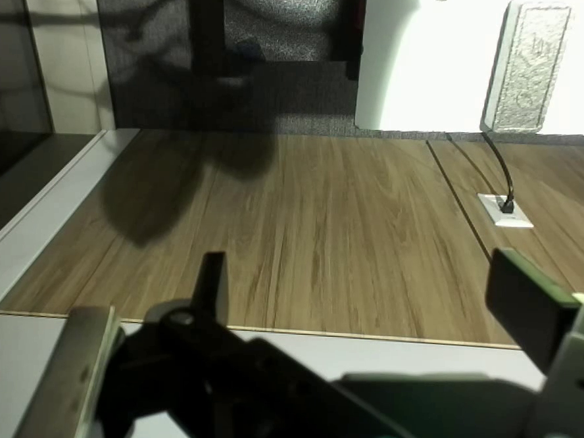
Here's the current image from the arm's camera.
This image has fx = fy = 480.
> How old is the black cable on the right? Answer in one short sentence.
I can't tell the cable's age from the photo.
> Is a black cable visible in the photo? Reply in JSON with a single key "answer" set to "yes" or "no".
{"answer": "yes"}
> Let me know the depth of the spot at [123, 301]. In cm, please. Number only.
56.3
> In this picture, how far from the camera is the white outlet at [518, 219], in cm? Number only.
74.4
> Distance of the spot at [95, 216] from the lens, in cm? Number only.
71.7
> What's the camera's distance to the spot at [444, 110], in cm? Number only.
60.0
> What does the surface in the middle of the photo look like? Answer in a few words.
brown wood-grain surface
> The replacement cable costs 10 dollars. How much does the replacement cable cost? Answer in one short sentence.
The replacement cable costs 10 dollars.
